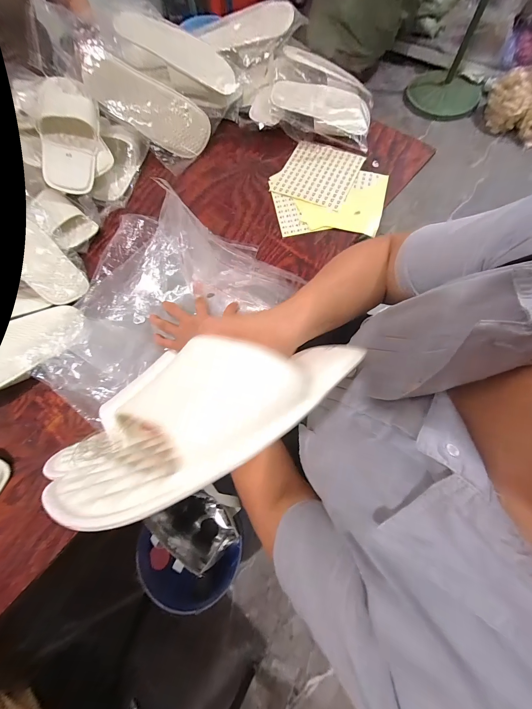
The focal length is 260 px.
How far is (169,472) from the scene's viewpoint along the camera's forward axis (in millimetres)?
124

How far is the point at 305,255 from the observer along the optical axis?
0.522 m

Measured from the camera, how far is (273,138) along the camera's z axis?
61.4 centimetres

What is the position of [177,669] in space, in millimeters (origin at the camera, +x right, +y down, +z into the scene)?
(-241, 857, 713)

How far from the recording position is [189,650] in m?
0.774

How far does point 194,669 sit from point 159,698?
12.3 cm

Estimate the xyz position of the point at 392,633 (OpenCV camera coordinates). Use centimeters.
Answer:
(7.1, 15.7, 14.7)

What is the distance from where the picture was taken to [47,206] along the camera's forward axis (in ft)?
1.673

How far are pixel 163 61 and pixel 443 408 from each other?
2.737 feet

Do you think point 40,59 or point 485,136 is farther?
point 485,136

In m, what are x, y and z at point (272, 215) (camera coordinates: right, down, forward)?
(0.013, -0.294, 0.555)

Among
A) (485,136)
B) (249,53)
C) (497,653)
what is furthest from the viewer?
(485,136)

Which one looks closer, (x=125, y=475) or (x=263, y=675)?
(x=125, y=475)

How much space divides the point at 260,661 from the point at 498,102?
9.533 feet

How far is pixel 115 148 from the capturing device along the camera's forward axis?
1.873ft

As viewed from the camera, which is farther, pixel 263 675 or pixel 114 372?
pixel 263 675

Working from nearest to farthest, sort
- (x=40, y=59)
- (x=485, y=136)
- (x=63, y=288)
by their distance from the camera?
(x=63, y=288) < (x=40, y=59) < (x=485, y=136)

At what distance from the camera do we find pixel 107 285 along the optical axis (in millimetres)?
485

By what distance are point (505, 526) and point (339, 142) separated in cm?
73.6

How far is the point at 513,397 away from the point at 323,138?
0.685 m

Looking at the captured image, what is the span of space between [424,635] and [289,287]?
0.378m

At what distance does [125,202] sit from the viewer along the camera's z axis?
0.578m

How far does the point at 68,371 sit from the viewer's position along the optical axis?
0.413m
